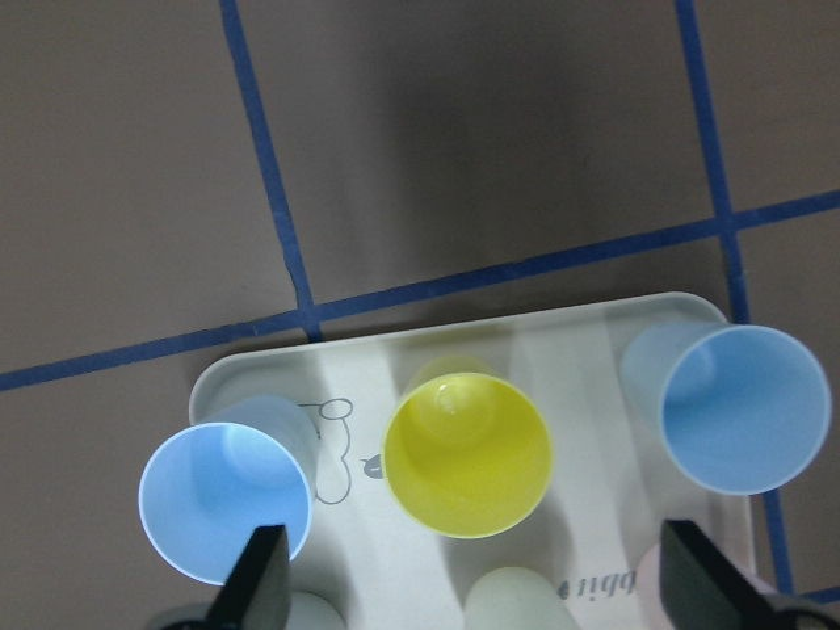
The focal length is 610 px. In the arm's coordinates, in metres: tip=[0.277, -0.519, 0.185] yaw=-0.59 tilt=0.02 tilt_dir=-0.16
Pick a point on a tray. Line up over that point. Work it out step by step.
Tray: pixel (391, 574)
Where the gripper would land: (443, 390)
Error right in the picture ≈ -0.032 m
Error up in the picture ≈ -0.114 m
Picture right, in the arm's axes = (cos(yaw), sin(yaw)) = (cos(-0.59), sin(-0.59)) = (0.831, -0.556)
Picture up, in the arm's axes = (-sin(yaw), cos(yaw)) = (0.556, 0.831)
Move = error right * picture right + error up * picture up = -0.032 * (0.831, -0.556) + (-0.114) * (0.556, 0.831) = (-0.090, -0.077) m
Goal = tip + move = (0.277, -0.519) + (-0.090, -0.077) = (0.187, -0.596) m
Length of the move = sqrt((-0.090)^2 + (-0.077)^2) = 0.118 m
Already lined up (within 0.02 m)? 0.118 >= 0.02, so no
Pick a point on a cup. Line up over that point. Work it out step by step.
Cup: pixel (733, 397)
Where the gripper would land: (443, 390)
Error right in the picture ≈ 0.148 m
Error up in the picture ≈ -0.002 m
Picture right, in the arm's axes = (cos(yaw), sin(yaw)) = (cos(-0.59), sin(-0.59)) = (0.831, -0.556)
Picture up, in the arm's axes = (-sin(yaw), cos(yaw)) = (0.556, 0.831)
Move = error right * picture right + error up * picture up = 0.148 * (0.831, -0.556) + (-0.002) * (0.556, 0.831) = (0.122, -0.084) m
Goal = tip + move = (0.277, -0.519) + (0.122, -0.084) = (0.399, -0.603) m
Length of the move = sqrt(0.122^2 + (-0.084)^2) = 0.148 m
Already lined up (within 0.02 m)? 0.148 >= 0.02, so no
